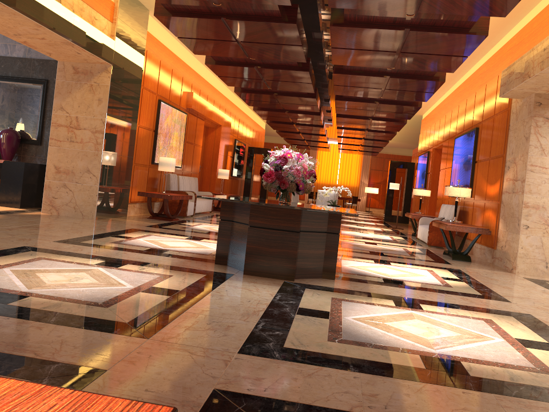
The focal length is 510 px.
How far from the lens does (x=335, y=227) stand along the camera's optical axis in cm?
541

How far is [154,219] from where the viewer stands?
10.2 m

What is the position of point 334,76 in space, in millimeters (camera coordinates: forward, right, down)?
(10284, 1223, -2641)

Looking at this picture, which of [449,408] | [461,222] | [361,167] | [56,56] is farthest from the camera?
[361,167]

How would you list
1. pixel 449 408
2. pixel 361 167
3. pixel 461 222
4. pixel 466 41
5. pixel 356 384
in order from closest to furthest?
pixel 449 408
pixel 356 384
pixel 466 41
pixel 461 222
pixel 361 167

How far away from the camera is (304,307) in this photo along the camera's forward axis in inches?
158

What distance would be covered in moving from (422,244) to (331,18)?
6069 mm

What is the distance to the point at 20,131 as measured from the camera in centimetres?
1013

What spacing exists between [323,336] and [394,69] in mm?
7425

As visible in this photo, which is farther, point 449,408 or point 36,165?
point 36,165

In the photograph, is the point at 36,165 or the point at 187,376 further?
the point at 36,165

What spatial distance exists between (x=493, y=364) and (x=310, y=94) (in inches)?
417

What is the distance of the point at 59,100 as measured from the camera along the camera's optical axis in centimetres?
892

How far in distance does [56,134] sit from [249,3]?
4384 mm

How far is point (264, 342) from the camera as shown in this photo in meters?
3.01

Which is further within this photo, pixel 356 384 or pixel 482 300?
pixel 482 300

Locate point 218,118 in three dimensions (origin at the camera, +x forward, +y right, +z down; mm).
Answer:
(15990, -1792, -2776)

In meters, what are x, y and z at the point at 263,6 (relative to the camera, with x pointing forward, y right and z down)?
(6.89, -0.15, -2.76)

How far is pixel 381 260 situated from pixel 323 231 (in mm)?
2537

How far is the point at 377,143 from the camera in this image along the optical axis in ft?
73.1

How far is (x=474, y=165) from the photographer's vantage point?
1047cm

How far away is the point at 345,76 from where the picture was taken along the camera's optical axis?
10127 millimetres

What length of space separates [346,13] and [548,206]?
4145 millimetres
